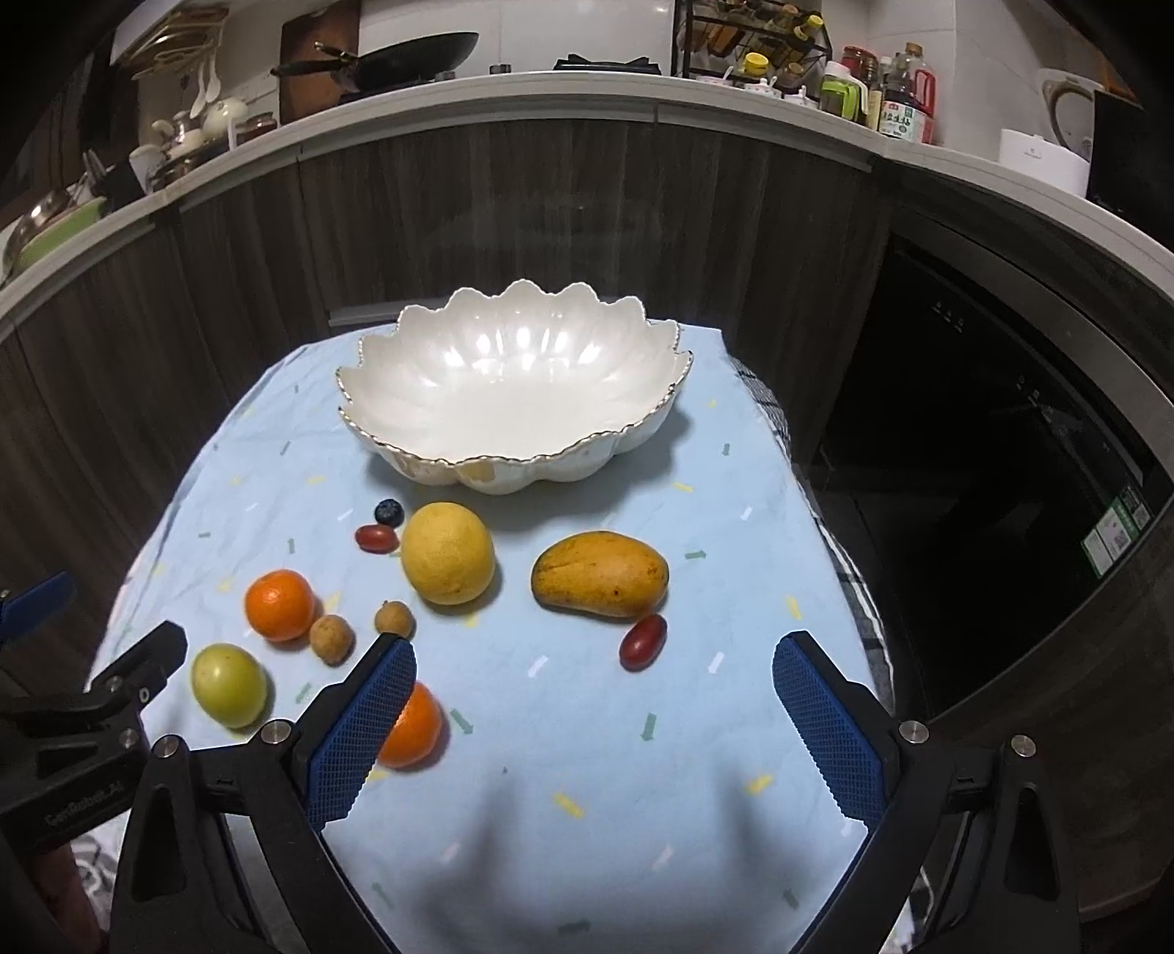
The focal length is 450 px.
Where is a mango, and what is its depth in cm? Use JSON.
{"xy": [600, 573], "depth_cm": 23.6}
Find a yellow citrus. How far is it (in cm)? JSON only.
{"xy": [447, 553], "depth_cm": 22.5}
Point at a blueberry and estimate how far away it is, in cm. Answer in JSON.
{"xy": [388, 511], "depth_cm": 29.0}
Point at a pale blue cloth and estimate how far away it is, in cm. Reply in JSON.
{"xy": [587, 843], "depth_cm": 16.4}
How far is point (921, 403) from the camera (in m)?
0.518
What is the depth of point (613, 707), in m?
0.213
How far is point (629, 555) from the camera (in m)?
0.240
